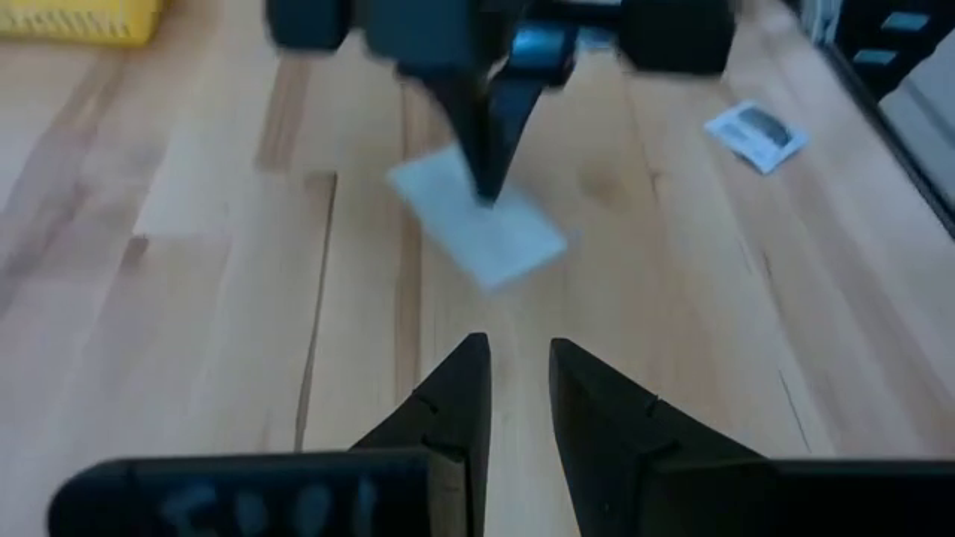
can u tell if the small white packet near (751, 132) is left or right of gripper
Right, no doubt.
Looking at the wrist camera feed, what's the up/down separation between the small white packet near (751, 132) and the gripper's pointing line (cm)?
Estimate: 3.5 centimeters up.
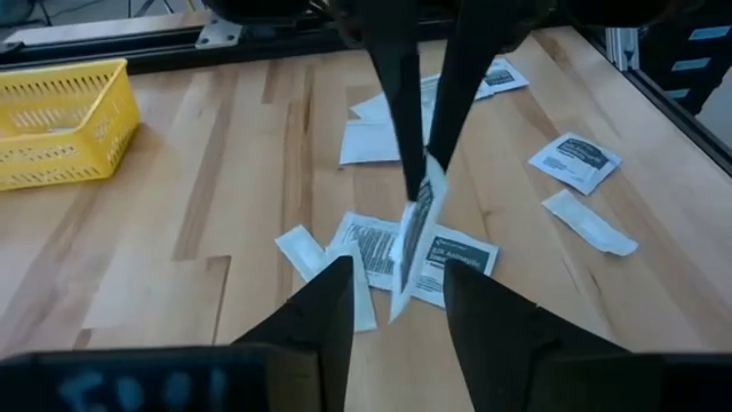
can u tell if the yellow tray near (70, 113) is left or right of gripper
Left, no doubt.
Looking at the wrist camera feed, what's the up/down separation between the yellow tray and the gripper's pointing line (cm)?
Estimate: 2.0 centimeters up.
